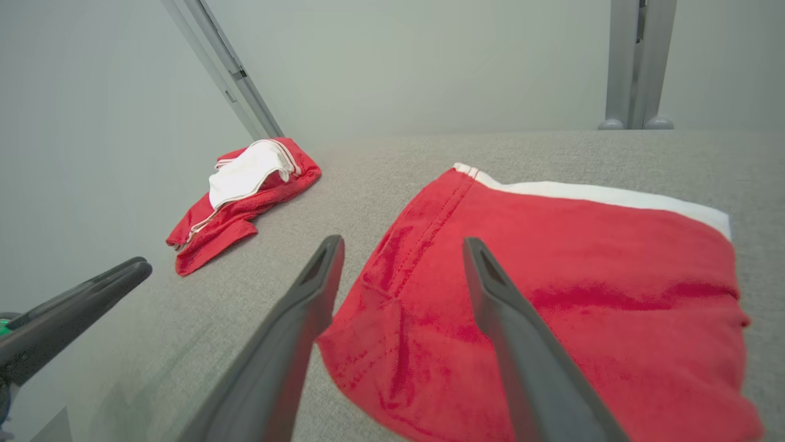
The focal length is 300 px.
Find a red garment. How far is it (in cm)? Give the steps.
Pixel: (227, 228)
Edges: (176, 258), (304, 153)
Apparent size = sqrt((304 - 176)**2 + (258 - 153)**2) = 166 px
Physical size ~ 19.8 cm
Depth = focal length * physical size / apparent size = 300 * 19.8 / 166 = 35.8 cm
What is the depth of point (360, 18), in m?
0.645
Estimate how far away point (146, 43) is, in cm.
72.0
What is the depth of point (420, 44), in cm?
61.3
